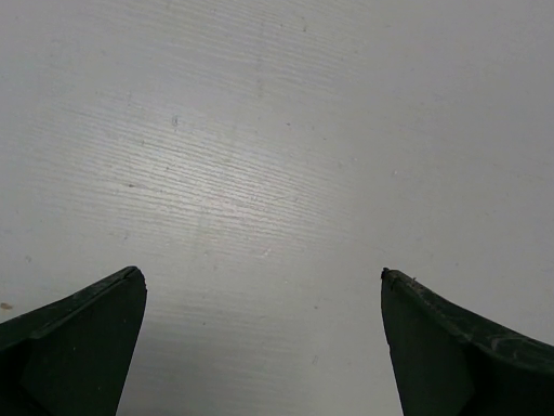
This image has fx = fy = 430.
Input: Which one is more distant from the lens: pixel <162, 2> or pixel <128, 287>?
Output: Pixel <162, 2>.
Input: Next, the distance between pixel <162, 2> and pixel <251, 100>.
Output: 8.6 cm.
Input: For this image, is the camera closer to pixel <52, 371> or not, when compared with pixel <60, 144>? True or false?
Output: True.
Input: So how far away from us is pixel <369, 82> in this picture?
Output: 32.8 cm.
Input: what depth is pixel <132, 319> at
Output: 13.6 cm.
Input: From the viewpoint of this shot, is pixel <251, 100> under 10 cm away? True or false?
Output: False.
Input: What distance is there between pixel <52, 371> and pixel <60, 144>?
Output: 20.7 cm.
